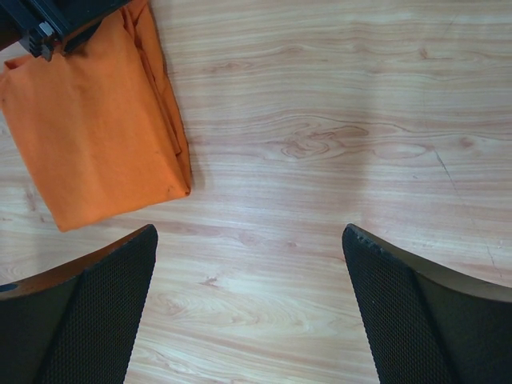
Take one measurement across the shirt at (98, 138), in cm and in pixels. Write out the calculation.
Physical span ≈ 17.4 cm
Endpoints: (73, 53), (121, 213)
Apparent span = √((121 - 73)² + (213 - 53)²) = 167 px
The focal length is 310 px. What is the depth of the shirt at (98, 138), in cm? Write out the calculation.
Depth = focal length × physical span / apparent span = 310 × 17.4 / 167 = 32.3 cm
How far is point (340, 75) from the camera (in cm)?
28.1
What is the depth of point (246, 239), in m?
0.34
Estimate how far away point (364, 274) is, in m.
0.12
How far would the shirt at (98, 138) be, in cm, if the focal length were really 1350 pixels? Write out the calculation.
Depth = focal length × physical span / apparent span = 1350 × 17.4 / 167 = 140.7 cm
